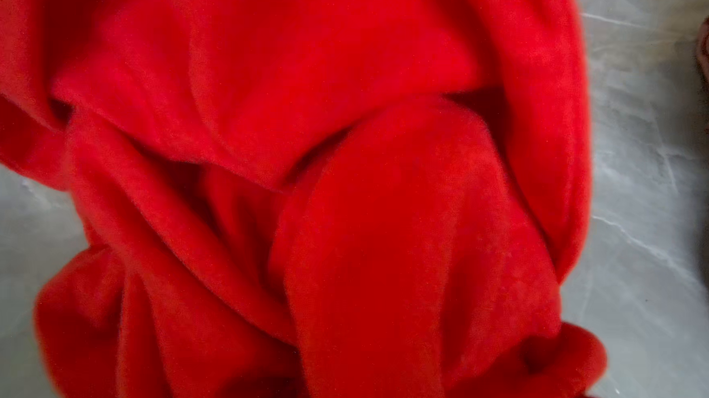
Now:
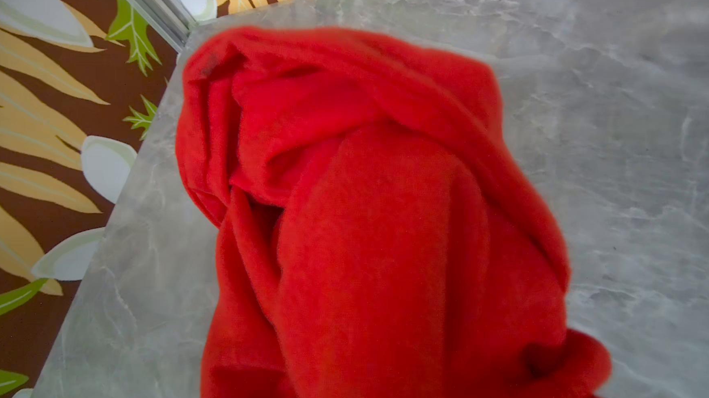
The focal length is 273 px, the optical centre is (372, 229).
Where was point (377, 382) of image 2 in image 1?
moved
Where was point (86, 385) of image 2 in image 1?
out of view
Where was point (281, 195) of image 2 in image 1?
moved
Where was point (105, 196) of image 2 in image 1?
out of view
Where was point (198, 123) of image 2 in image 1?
moved
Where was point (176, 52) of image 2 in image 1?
out of view
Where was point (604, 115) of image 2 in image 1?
out of view
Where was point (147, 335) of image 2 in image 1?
out of view
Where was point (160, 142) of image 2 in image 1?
out of view
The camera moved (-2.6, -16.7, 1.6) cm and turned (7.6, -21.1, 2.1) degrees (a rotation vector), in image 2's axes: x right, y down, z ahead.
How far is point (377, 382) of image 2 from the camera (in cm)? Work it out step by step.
In image 1: it moved, so can't triangulate
Depth ≈ 5.1 cm
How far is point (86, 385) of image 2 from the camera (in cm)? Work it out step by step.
In image 1: out of view, so can't triangulate
Depth ≈ 22.2 cm
